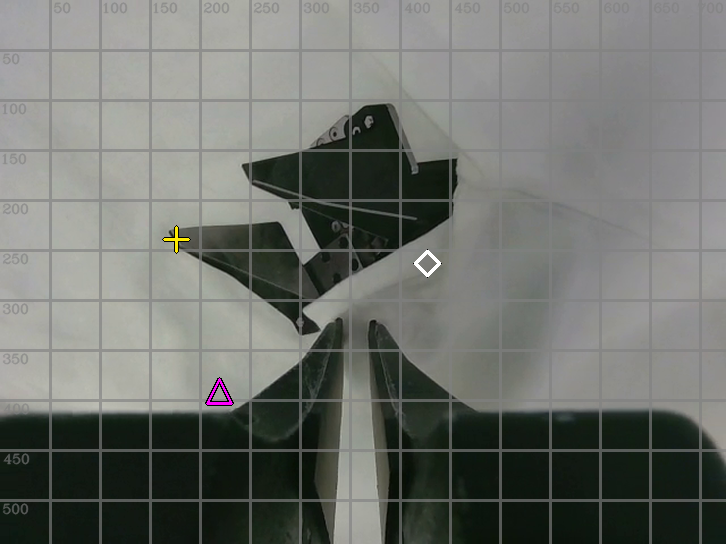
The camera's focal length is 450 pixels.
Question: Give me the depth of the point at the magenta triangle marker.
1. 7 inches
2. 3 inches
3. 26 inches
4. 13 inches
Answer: 1

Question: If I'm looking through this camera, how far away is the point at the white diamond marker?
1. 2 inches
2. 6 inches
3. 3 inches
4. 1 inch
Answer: 2

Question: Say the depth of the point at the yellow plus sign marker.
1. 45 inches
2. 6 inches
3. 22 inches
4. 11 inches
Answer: 2

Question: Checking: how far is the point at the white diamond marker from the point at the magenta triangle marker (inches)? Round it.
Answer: 4 inches

